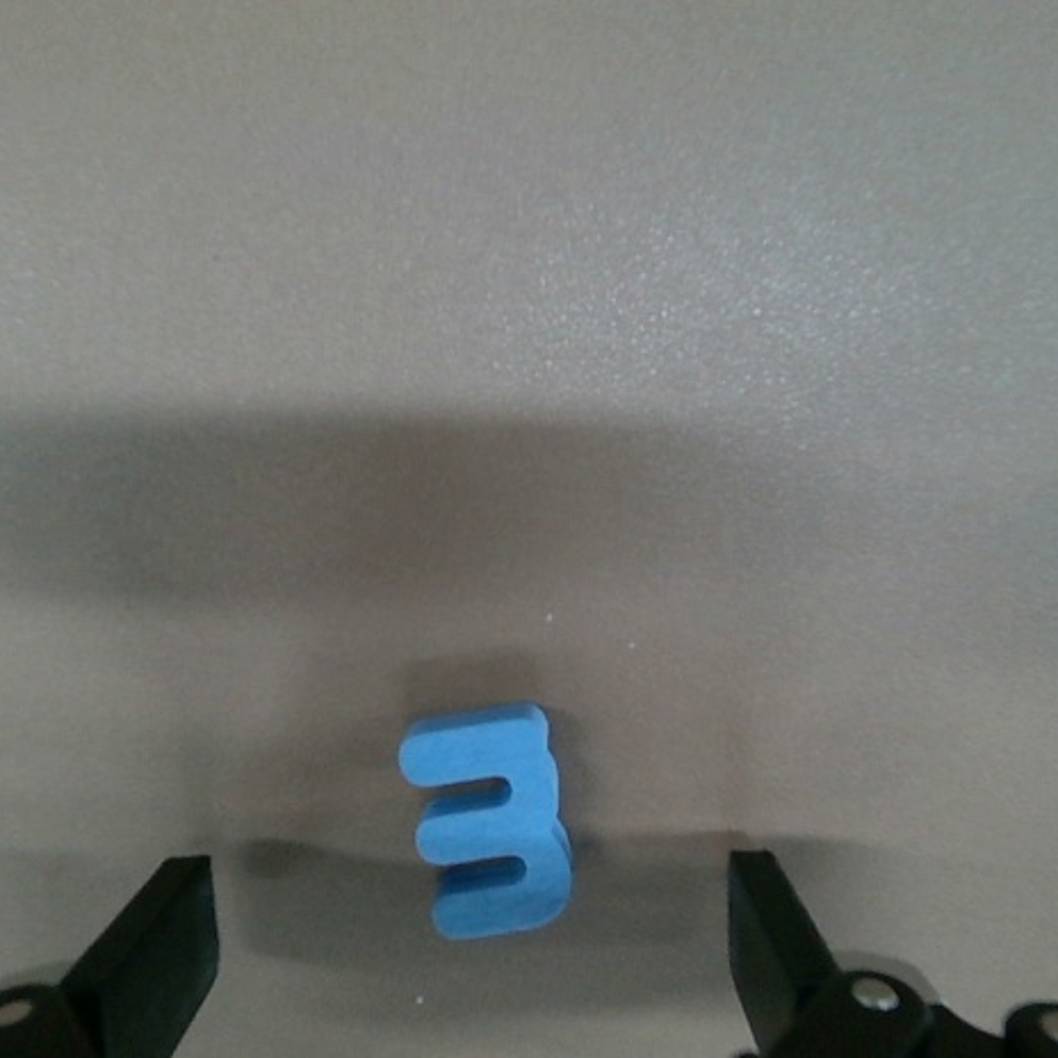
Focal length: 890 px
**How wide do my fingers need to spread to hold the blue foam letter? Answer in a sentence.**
I'd put it at 2.3 cm.

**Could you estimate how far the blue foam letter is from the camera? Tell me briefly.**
Around 14.1 cm.

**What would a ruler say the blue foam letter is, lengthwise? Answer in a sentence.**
I make the blue foam letter about 3.7 cm.

